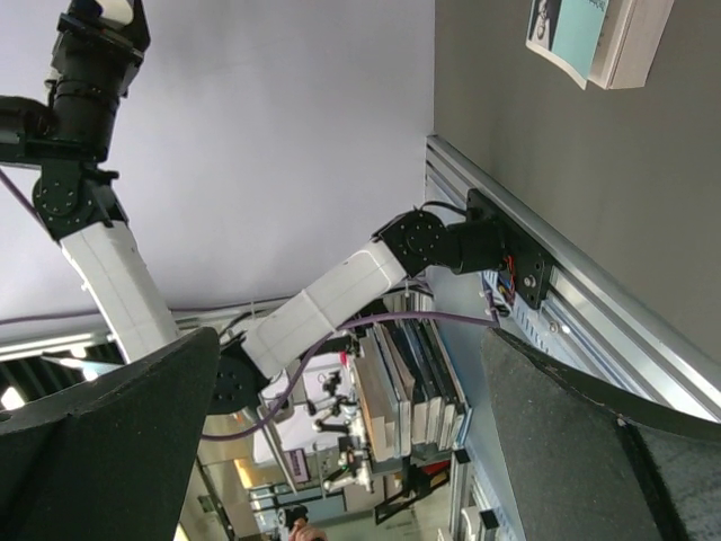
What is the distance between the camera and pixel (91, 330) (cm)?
It's roughly 82.4 centimeters from the lens.
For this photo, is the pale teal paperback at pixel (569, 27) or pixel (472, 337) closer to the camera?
The pale teal paperback at pixel (569, 27) is closer to the camera.
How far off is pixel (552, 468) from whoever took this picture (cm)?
Close to 9.7 centimeters.
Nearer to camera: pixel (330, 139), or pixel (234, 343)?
Pixel (234, 343) is nearer.
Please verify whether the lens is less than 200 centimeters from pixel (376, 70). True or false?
true
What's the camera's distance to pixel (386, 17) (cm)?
About 66.2 centimeters.
